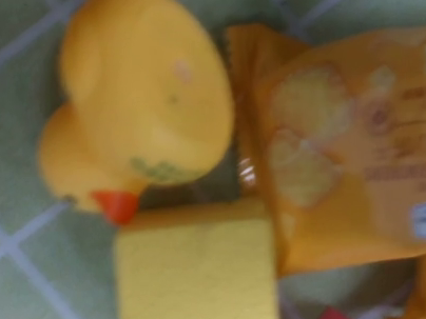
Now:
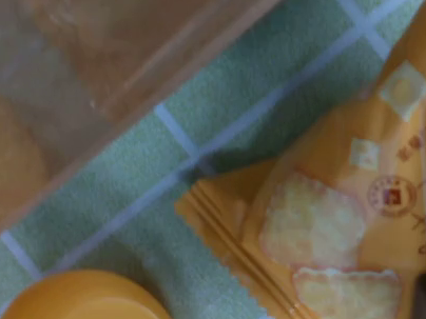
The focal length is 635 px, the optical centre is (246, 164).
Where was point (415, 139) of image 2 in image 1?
moved
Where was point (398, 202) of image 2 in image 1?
moved
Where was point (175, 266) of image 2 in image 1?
hidden
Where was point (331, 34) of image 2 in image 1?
out of view
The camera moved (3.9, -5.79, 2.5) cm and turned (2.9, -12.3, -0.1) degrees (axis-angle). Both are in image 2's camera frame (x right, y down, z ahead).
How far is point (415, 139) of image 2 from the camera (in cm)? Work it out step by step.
Same point in image 1: it moved, so can't triangulate
Estimated depth ≈ 10.2 cm
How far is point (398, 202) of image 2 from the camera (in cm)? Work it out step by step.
Same point in image 1: it moved, so can't triangulate
Estimated depth ≈ 10.6 cm
